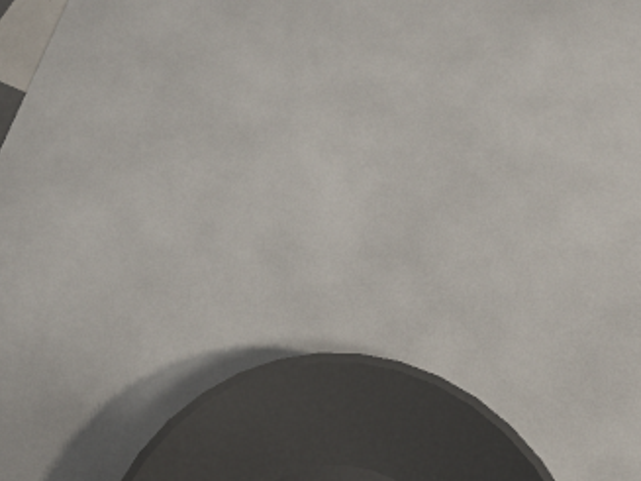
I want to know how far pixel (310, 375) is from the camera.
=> 24.5 centimeters
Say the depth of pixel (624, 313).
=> 27.4 centimeters
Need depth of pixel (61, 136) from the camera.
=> 29.9 centimeters
